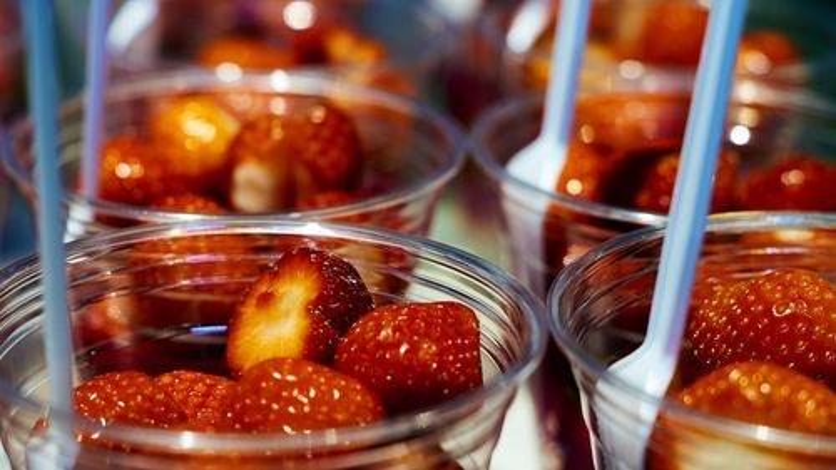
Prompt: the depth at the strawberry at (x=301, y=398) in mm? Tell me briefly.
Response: Depth: 359 millimetres.

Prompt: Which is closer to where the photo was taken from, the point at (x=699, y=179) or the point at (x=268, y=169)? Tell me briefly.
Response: The nearer one is the point at (x=699, y=179).

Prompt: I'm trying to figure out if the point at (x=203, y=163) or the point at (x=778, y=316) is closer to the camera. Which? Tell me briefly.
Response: The closer one is the point at (x=778, y=316).

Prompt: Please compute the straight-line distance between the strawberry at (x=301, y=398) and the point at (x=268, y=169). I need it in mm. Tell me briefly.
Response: About 135 millimetres.

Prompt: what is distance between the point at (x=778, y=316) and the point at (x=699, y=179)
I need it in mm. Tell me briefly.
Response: Roughly 33 millimetres.

